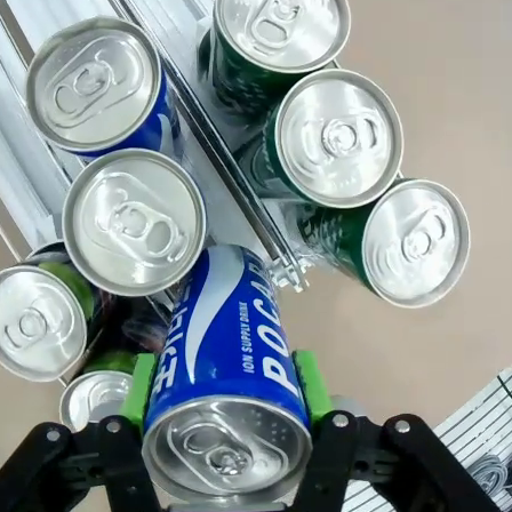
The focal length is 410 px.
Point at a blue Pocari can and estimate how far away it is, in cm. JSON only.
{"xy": [228, 436], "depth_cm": 10.1}
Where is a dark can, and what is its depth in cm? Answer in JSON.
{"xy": [405, 244], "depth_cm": 15.1}
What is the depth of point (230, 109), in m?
0.27
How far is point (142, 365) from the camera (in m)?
0.13
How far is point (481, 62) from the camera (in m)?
0.29
